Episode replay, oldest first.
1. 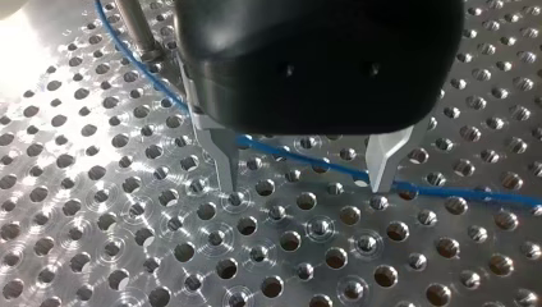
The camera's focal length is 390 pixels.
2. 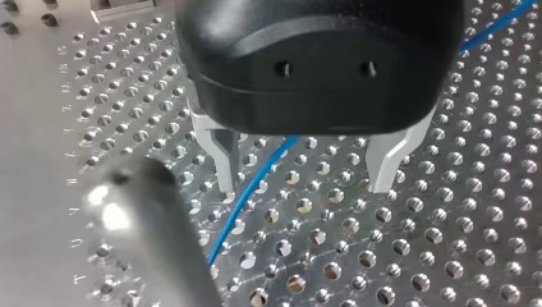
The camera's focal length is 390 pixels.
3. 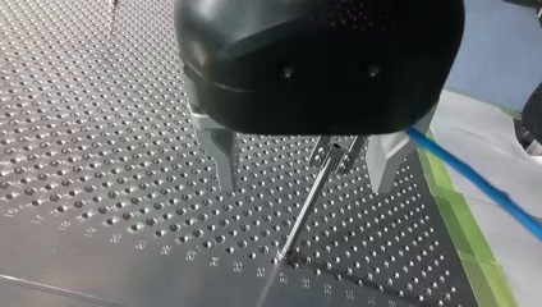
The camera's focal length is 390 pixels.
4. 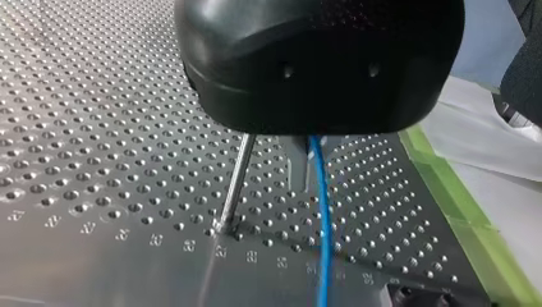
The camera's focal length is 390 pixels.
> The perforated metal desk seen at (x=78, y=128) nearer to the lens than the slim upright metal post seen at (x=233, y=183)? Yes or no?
No.
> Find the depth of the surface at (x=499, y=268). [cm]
30.9
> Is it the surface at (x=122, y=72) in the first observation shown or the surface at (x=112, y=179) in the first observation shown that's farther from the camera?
surface at (x=122, y=72) in the first observation shown
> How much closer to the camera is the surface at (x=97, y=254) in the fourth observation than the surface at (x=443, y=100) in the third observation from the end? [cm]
5.0
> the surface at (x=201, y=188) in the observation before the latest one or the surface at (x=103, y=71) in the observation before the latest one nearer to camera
surface at (x=201, y=188) in the observation before the latest one
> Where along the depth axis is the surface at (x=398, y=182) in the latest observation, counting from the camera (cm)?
37.8
